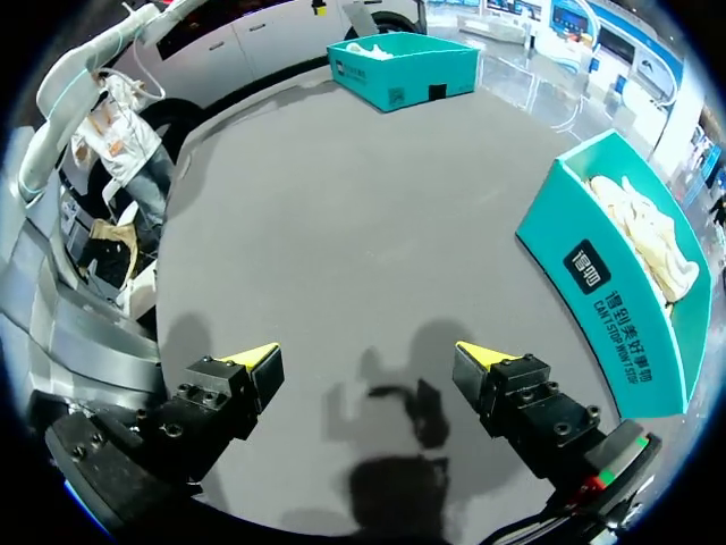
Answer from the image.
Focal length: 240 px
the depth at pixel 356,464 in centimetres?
19.9 cm.
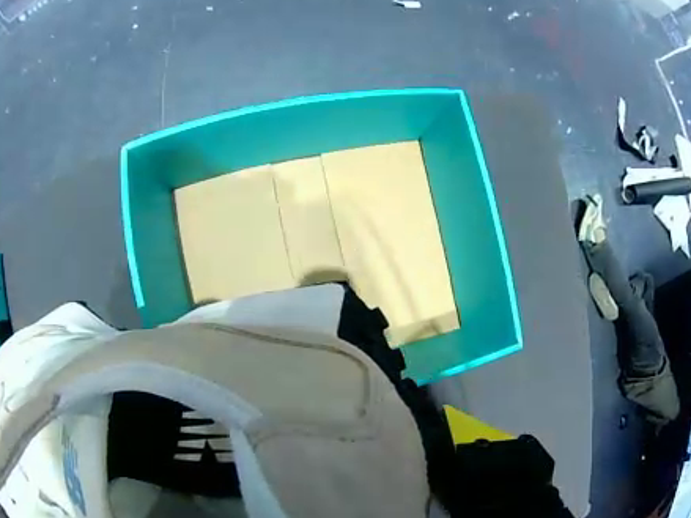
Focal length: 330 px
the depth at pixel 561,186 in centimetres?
50.0 cm.
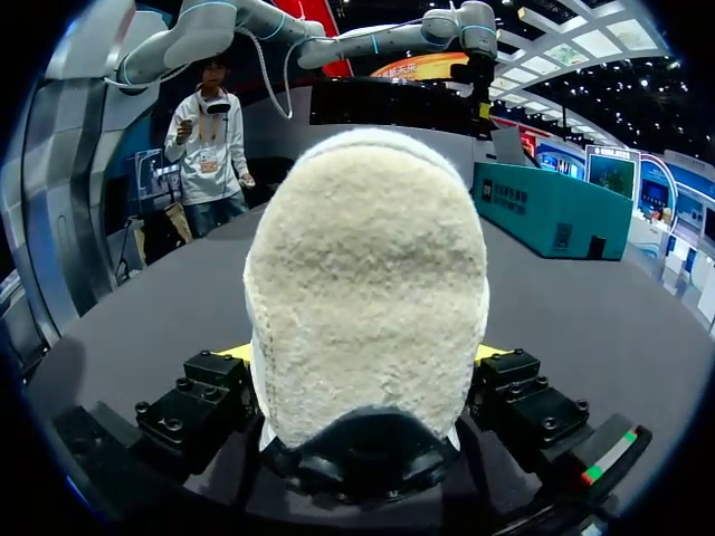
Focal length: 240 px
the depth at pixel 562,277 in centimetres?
24.2 cm.
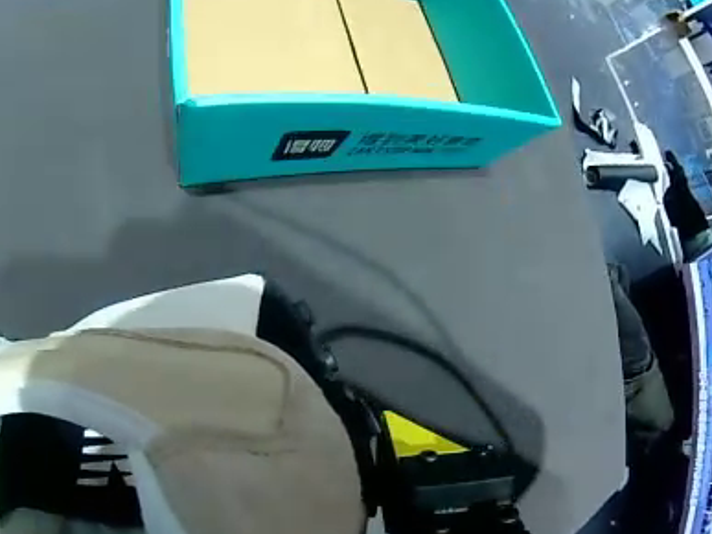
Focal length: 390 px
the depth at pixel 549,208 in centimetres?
53.2 cm.
